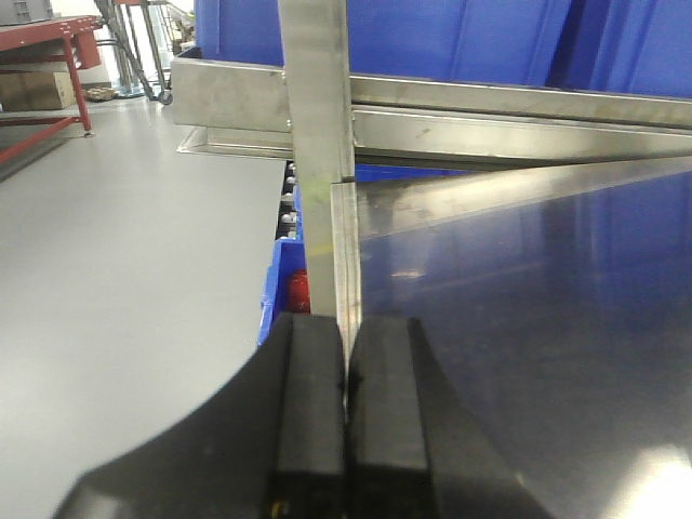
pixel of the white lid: no white lid in this image
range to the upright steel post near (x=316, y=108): 53.8cm
